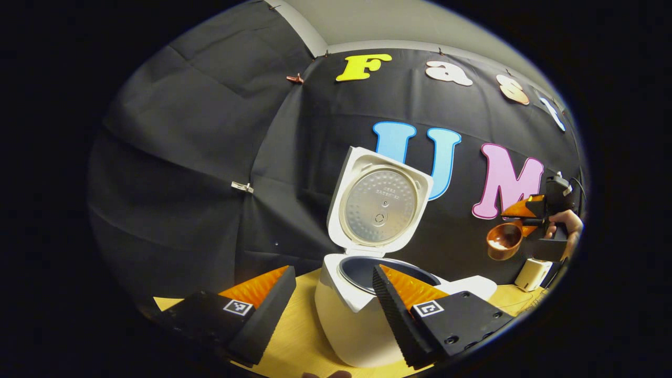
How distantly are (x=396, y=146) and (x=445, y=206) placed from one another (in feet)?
0.997

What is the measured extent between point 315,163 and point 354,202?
401 mm

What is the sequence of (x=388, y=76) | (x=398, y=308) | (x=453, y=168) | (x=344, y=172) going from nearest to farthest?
(x=398, y=308), (x=344, y=172), (x=453, y=168), (x=388, y=76)

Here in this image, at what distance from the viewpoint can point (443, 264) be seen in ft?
1.608

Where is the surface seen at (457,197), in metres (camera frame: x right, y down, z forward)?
(0.420, 0.018, 0.478)

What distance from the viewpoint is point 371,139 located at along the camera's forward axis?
0.625 meters

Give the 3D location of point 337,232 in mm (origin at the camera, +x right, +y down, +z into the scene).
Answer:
(3, 101, 372)

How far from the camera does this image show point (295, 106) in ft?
2.493

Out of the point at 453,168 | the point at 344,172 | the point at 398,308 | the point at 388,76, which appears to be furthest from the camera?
the point at 388,76

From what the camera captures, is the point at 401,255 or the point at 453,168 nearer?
the point at 453,168

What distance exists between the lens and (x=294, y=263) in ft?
2.271

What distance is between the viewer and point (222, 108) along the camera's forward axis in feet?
1.428

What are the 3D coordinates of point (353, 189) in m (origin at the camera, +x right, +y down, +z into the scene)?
(0.036, -0.009, 0.366)

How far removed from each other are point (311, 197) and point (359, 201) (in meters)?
0.367

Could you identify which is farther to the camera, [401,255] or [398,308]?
[401,255]

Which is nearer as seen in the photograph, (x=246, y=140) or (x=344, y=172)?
(x=344, y=172)

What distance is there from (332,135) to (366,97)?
0.888ft

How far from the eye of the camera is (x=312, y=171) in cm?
71.7

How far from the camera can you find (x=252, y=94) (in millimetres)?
541

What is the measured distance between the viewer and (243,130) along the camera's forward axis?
551mm

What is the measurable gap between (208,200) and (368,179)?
1.701 feet

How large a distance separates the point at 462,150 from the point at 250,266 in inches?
38.43

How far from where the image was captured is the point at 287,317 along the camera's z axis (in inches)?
8.89
